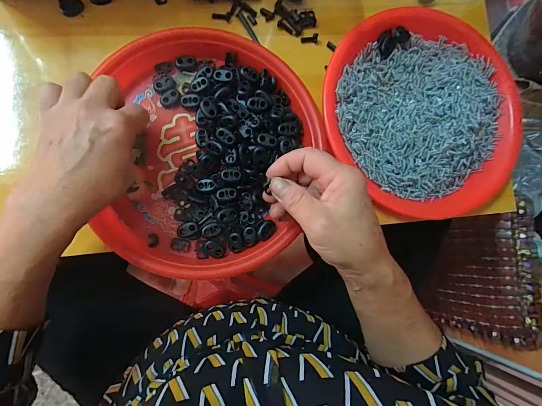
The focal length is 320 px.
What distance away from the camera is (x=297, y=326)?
33.9cm

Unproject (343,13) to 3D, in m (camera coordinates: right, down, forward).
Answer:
(0.082, -0.216, 0.376)

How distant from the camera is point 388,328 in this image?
0.297 meters

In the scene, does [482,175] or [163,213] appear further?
[482,175]

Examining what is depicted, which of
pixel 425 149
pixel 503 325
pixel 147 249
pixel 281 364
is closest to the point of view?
pixel 281 364

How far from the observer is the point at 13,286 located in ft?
0.700

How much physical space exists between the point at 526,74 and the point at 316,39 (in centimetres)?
85.7

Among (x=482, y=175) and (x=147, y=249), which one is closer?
(x=147, y=249)

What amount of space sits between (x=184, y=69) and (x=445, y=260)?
2.407 feet

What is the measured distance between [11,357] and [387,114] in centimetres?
39.3

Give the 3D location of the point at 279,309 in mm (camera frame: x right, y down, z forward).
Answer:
(9, 115, 348)

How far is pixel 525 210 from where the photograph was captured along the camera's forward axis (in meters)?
0.663

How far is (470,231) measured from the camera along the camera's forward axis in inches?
29.01

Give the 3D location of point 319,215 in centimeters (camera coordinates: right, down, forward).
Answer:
(3.5, 0.9, 24.0)

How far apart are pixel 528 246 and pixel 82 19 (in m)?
0.821

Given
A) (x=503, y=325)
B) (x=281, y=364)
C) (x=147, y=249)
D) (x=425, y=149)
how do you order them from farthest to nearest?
(x=503, y=325), (x=425, y=149), (x=147, y=249), (x=281, y=364)

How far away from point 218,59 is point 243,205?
0.157m

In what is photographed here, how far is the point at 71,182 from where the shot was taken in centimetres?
22.3

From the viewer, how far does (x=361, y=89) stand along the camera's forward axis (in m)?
0.355

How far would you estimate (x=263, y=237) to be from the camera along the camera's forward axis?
323 mm

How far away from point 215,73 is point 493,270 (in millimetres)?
700

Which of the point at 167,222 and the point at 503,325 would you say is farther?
the point at 503,325

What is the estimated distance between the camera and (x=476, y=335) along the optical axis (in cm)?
77.7
